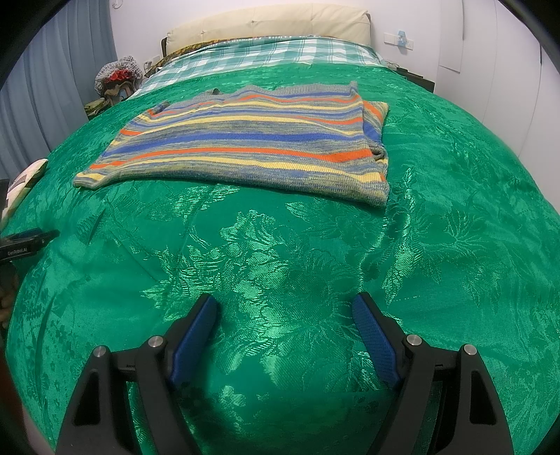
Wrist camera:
**the depth at the spot at x=410, y=149? A rough figure will do.**
0.18m.

**Give me the range from the camera to the sweater at x=252, y=143. A rough figure will do.**
0.18m.

**Roughly how far is the bedspread at x=437, y=245 from the sweater at x=252, y=143 in the actual scene? A rough figure will do.**
0.17m.

**What depth would a depth sensor at the camera report for the bedspread at x=437, y=245? A rough figure will do.**
0.11m.

